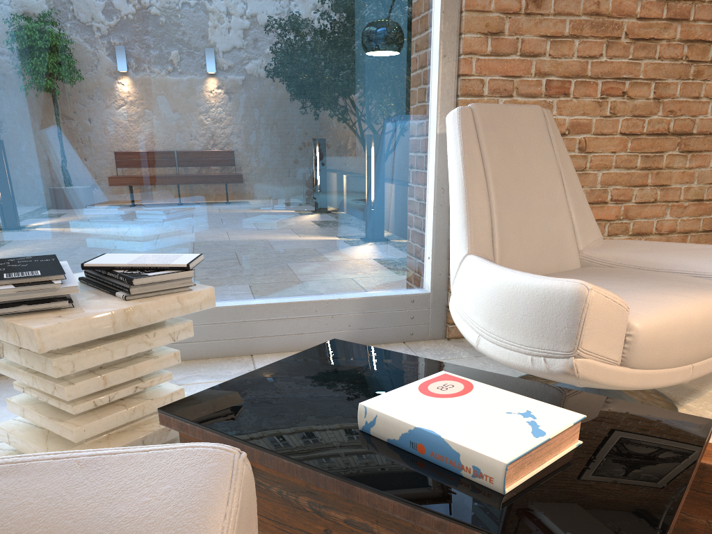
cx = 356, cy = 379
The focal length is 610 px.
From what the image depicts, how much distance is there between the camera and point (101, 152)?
2.30m

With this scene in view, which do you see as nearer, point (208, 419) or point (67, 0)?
point (208, 419)

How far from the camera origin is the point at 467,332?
1.93 m

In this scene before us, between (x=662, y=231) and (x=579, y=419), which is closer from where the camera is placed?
(x=579, y=419)

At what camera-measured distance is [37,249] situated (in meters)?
2.37

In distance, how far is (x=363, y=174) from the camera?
256 cm

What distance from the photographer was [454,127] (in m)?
2.13

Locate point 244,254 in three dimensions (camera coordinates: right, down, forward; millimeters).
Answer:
(-472, -532, 2561)

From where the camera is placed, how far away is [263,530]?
122 centimetres

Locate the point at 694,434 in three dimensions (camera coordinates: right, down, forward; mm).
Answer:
(631, 102, 1129)

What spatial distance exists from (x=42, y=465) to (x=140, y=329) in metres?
0.96

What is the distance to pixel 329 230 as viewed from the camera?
2.61m

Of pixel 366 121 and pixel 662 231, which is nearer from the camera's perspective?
pixel 366 121

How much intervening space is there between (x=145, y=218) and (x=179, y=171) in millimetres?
230

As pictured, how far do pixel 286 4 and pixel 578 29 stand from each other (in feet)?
3.88

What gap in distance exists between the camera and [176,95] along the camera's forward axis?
2.30 meters

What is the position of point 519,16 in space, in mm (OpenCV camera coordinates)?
(648, -1439, 2398)

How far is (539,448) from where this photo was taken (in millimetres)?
998

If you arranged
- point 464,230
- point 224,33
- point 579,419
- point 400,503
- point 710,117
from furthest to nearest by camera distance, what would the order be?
point 710,117
point 224,33
point 464,230
point 579,419
point 400,503

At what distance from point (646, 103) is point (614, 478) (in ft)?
7.61

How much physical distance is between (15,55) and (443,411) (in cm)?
209

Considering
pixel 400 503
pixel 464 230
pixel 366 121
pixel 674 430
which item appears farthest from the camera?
pixel 366 121

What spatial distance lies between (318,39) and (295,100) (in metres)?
0.24
